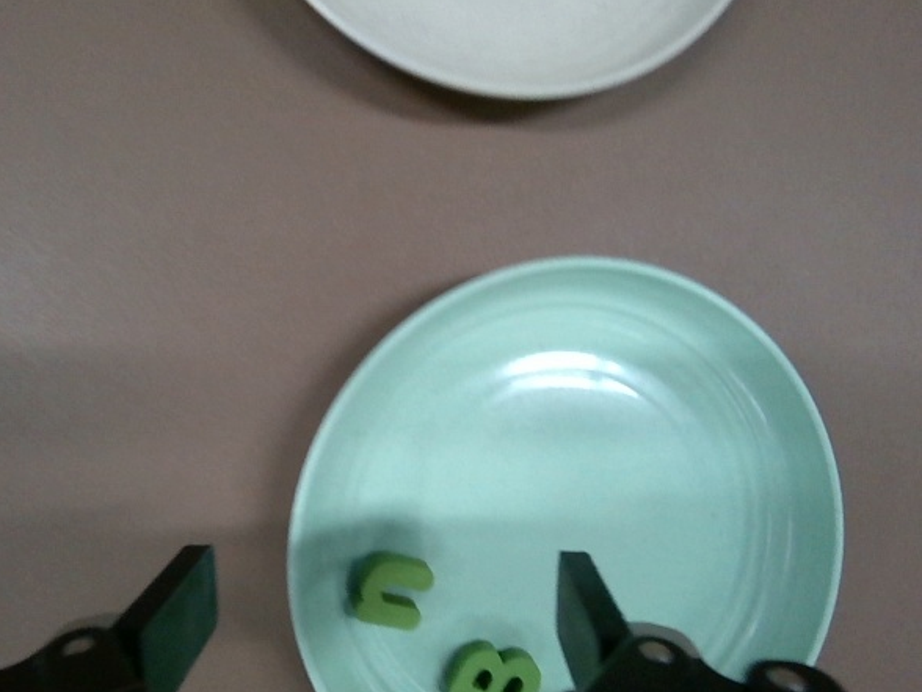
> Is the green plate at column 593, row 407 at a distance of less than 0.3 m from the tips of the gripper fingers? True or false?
true
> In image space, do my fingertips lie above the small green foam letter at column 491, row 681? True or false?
true
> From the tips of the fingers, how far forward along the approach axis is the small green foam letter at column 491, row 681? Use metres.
0.047 m
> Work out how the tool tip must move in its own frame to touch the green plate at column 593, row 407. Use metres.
right by 0.074 m, up by 0.036 m and forward by 0.068 m
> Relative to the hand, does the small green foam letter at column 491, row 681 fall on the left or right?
right
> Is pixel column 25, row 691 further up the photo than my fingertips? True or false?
false
